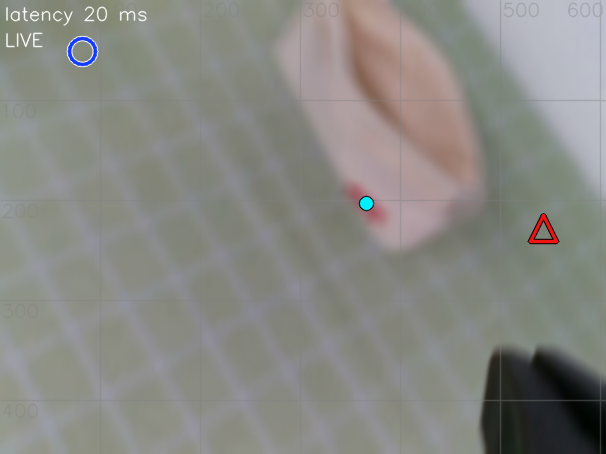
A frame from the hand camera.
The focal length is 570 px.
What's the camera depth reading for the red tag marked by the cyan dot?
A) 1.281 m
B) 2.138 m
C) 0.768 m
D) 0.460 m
D
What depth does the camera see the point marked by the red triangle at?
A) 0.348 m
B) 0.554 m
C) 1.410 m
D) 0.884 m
B
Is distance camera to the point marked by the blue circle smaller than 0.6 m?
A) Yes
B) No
A
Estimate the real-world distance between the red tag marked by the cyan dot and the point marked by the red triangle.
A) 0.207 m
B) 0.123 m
A
